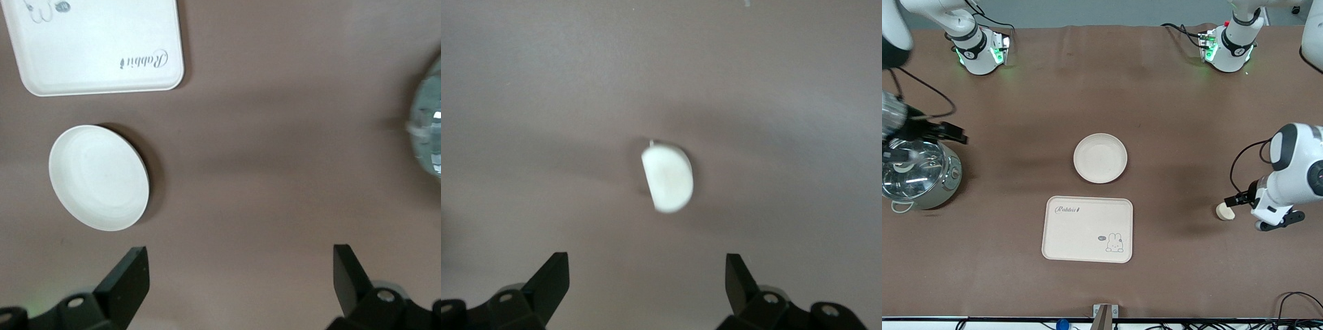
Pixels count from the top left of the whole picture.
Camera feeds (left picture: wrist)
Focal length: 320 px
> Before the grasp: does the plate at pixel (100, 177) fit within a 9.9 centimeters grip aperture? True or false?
false
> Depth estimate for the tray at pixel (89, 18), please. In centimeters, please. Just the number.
49.1
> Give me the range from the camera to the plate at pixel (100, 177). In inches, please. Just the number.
22.7
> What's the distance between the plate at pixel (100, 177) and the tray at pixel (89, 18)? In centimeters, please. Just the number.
27.7
